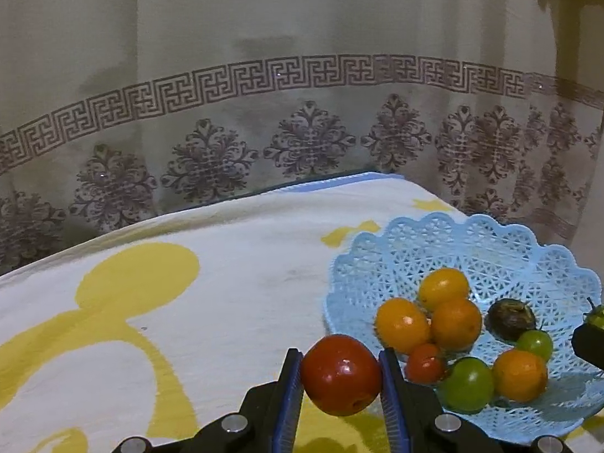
Question: Guess how far the red tomato near (339,371) is from the lens. Roughly is fine.
Answer: Maybe 4 inches.

Question: What width must the gripper clear to close on the red tomato near (339,371)? Roughly is fine.
Answer: Around 1 inch across.

